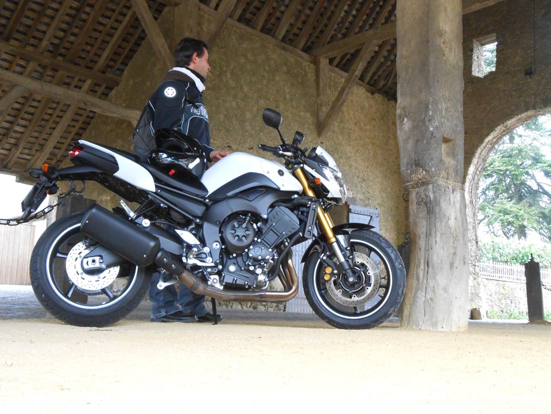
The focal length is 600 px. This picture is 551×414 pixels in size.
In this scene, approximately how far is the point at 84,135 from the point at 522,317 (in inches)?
451

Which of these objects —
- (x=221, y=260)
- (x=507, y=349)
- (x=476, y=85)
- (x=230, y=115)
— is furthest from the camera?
(x=476, y=85)

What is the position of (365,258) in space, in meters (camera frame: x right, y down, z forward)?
(0.43, 0.25, 2.86)

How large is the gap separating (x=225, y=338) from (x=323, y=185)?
97cm

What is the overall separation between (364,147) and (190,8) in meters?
4.38

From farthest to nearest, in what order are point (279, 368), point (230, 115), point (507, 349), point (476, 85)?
point (476, 85)
point (230, 115)
point (507, 349)
point (279, 368)

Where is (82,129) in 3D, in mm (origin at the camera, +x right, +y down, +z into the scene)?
(-2930, -1180, 9055)

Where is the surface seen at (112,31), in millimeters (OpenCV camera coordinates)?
(-2144, -2295, 7836)

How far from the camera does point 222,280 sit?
268cm

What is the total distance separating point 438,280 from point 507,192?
2330 centimetres

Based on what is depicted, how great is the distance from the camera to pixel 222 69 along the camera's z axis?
316 inches

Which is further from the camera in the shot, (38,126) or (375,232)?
(38,126)

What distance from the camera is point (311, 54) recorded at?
9.27 metres

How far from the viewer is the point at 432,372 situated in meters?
1.54

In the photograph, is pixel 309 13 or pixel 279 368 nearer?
pixel 279 368

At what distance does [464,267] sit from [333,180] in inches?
34.4

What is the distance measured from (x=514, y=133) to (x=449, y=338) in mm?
24878

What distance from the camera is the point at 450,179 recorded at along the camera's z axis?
321 centimetres

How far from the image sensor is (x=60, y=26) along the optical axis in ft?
24.7

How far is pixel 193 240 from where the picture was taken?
8.79 ft

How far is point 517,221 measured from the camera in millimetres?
23781

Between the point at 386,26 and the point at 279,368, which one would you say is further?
the point at 386,26

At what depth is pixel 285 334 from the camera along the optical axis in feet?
8.09
